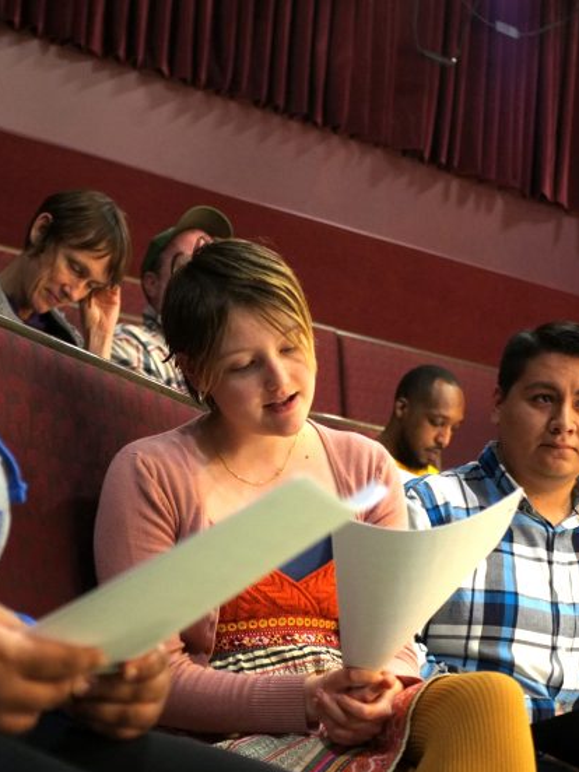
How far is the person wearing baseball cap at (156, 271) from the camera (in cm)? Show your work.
Endpoints: (199, 205), (144, 377)
Real size ≈ 28.9 cm
Size in the image = √((199 − 144)² + (377 − 205)²) = 181 px
Focal length ≈ 1470 px
Depth = focal length × real size ÷ size in the image = 1470 × 28.9 ÷ 181 = 234.7 cm
